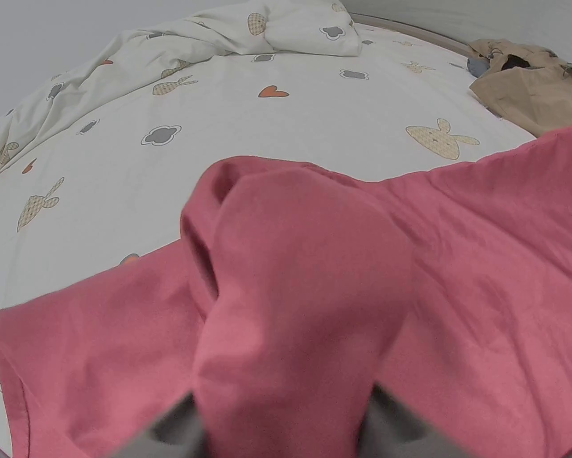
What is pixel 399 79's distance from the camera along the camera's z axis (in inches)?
11.74

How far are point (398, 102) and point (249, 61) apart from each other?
0.289 meters

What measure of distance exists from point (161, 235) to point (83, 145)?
0.877ft

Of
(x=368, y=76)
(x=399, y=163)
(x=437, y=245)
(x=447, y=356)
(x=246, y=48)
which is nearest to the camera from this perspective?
(x=447, y=356)

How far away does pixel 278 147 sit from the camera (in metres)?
0.200

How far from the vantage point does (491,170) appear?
13.3 centimetres

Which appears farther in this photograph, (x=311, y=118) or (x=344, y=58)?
(x=344, y=58)

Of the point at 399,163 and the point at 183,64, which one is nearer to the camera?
the point at 399,163

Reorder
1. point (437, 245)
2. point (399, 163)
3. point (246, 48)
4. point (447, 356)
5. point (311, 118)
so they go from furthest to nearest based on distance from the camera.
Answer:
point (246, 48) > point (311, 118) > point (399, 163) > point (437, 245) > point (447, 356)

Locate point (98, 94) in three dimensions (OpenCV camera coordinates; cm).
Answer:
(-36.6, -27.2, 34.2)

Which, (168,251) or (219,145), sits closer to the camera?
(168,251)

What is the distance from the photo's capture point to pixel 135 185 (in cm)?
18.8

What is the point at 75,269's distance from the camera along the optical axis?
0.137 metres

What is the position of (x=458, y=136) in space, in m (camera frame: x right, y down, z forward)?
(0.185, -0.102, 0.206)

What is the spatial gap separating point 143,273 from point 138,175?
12.2 cm

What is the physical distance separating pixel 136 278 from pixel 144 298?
0.014 meters

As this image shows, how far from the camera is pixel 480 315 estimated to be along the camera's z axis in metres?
0.092

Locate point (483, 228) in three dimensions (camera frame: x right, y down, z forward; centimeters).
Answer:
(12.4, -0.2, 11.8)

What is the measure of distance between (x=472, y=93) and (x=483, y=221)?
329 mm

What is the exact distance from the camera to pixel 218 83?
318 mm

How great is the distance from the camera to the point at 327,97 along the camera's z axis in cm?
25.7

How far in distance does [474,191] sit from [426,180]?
0.038 meters

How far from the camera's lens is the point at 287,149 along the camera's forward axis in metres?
0.197
